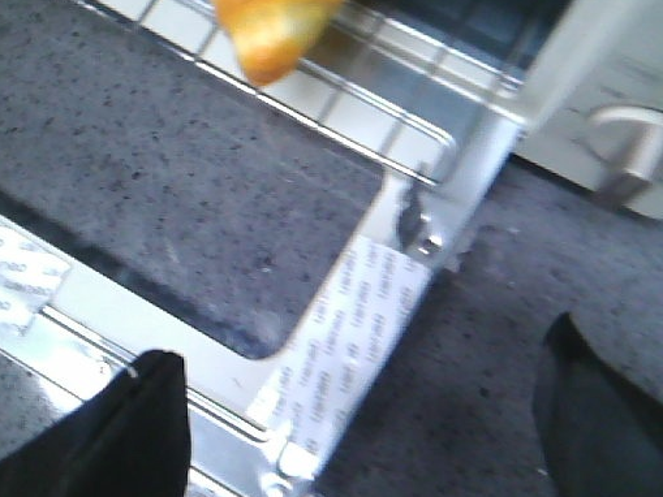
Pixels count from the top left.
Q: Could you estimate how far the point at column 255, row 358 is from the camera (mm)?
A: 258
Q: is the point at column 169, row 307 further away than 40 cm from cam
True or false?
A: false
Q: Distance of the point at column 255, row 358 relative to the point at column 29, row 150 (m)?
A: 0.133
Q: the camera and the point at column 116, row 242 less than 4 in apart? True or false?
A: false
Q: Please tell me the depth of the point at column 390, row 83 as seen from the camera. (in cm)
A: 23.9
